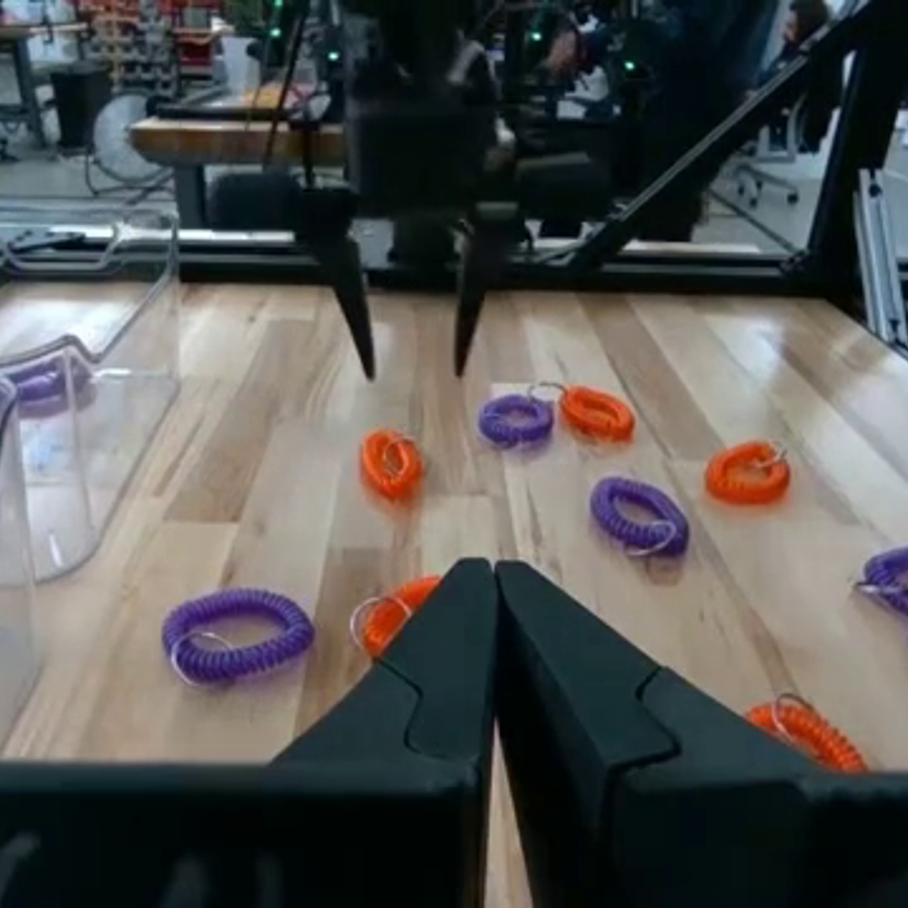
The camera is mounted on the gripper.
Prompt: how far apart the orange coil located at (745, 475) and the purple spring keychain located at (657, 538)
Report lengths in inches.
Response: 3.5 inches.

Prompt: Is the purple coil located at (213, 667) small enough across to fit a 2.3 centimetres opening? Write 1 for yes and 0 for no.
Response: 0

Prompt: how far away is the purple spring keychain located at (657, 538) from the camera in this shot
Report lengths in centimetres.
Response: 37.4 centimetres.

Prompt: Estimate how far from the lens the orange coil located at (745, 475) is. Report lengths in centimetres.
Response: 43.0 centimetres.

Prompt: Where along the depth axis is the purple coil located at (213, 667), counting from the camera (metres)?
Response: 0.294 metres.

